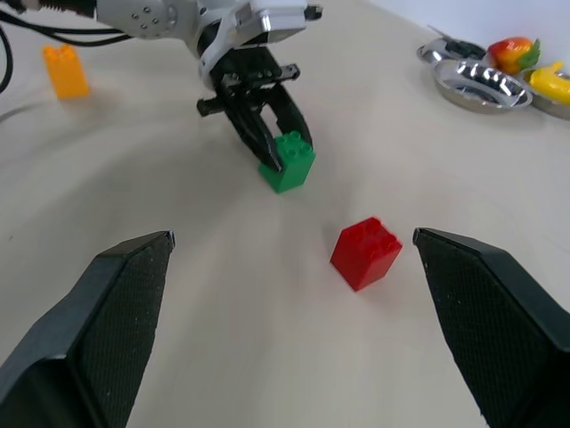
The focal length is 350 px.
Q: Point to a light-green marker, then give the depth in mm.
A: No light-green marker in view, so I can't say.
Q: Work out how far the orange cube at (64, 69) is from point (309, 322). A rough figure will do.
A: 322 millimetres
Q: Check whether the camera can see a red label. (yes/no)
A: no
